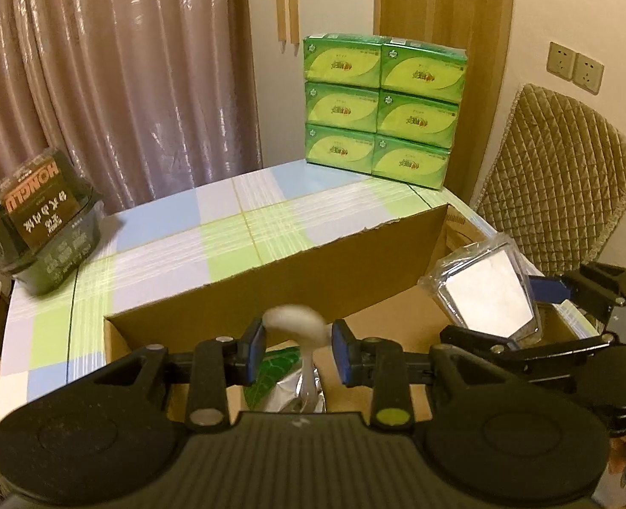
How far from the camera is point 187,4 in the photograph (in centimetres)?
86.0

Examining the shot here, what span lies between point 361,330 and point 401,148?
0.325m

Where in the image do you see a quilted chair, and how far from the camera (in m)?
(563,181), 0.624 m

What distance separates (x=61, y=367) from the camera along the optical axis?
0.285 meters

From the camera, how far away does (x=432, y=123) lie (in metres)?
0.460

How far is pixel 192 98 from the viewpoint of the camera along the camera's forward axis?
1147 mm

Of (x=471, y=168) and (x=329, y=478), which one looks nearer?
(x=329, y=478)

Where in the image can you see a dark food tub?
(39, 229)

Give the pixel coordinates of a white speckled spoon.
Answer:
[302,331]

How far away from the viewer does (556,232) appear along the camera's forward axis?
67.4cm

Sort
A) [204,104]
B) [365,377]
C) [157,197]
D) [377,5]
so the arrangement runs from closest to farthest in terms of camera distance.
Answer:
[365,377] < [377,5] < [204,104] < [157,197]

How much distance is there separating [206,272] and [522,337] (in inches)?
14.40

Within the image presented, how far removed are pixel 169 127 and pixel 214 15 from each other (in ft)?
1.711

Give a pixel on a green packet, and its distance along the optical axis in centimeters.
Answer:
(273,371), 27.0 centimeters

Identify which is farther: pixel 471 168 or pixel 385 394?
pixel 471 168

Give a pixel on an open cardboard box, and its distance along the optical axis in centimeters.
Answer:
(306, 271), 26.9 centimeters

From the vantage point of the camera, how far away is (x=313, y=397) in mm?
254

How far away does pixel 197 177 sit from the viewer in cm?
141.0

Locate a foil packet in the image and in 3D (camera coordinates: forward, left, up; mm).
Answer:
[298,388], at (252, 11, -114)

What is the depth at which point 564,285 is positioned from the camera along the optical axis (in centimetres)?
16.7

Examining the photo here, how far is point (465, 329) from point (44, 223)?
1.566 feet

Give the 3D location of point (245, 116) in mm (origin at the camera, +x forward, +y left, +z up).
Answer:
(1312, 298, 619)

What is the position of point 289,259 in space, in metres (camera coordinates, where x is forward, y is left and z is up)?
(0.250, 0.019, -0.004)
